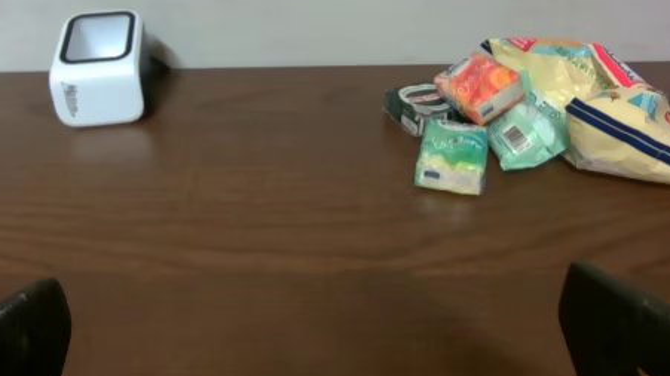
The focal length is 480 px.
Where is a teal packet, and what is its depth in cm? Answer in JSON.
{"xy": [452, 156], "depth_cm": 38.3}
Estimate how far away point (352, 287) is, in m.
0.307
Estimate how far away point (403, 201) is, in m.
0.379
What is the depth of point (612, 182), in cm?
39.0
